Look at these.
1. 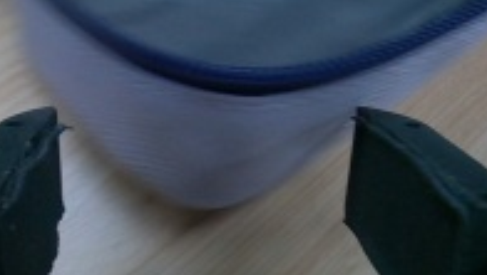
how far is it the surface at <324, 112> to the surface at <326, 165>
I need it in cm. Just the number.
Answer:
1.5
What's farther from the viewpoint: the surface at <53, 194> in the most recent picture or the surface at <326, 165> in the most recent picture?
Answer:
surface at <326, 165> in the most recent picture
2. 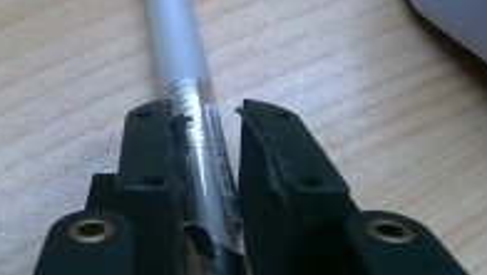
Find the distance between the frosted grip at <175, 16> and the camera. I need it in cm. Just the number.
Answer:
12.2
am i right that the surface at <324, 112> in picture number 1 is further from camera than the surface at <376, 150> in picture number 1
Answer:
yep
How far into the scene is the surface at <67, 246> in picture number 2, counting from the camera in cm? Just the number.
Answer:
6.4
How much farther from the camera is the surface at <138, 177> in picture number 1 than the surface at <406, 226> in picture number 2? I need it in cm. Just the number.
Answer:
6.3
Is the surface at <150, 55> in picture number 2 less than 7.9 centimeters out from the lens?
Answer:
nope
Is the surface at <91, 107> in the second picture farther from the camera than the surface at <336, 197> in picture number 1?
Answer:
nope
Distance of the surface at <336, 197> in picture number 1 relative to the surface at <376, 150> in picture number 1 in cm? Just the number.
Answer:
5.0
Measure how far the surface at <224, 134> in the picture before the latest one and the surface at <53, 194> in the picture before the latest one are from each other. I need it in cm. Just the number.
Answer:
4.5
